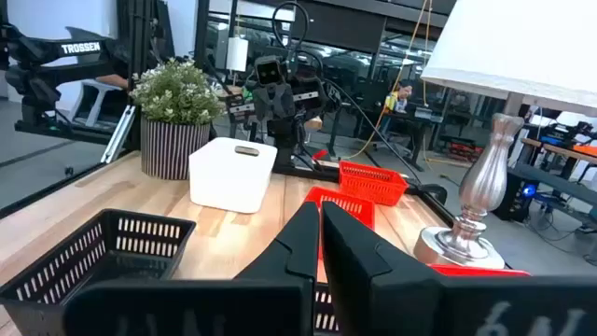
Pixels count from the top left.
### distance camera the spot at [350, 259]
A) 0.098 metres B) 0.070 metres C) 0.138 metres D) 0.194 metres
B

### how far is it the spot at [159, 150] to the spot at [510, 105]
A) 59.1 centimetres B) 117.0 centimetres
A

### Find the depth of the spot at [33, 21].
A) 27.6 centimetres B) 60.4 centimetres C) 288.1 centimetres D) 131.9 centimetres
C

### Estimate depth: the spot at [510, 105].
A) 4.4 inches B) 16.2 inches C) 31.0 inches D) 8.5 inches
B

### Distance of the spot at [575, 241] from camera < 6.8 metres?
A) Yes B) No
A

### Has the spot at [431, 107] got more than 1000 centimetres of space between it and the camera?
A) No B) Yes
A

